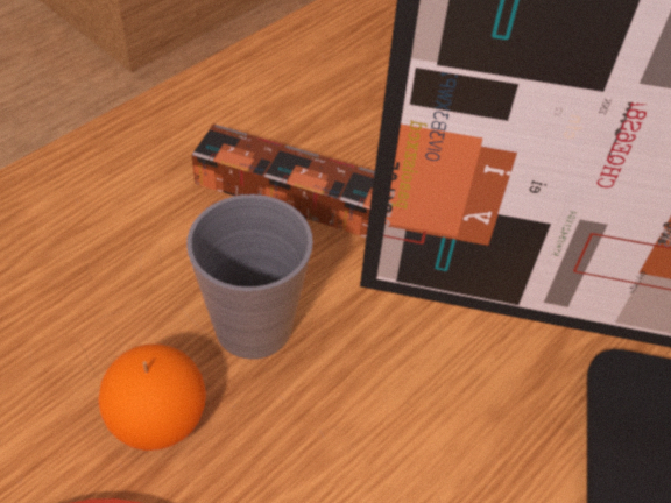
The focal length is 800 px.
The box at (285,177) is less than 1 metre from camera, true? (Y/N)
Y
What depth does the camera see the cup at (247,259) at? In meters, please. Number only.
0.583
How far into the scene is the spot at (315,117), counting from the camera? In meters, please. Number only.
0.749
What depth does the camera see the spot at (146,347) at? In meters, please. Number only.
0.513
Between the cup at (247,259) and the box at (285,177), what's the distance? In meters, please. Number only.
0.094
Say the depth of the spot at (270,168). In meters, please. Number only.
0.652
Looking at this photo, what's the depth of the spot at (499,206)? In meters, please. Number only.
0.382
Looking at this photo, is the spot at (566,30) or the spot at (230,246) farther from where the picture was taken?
spot at (230,246)
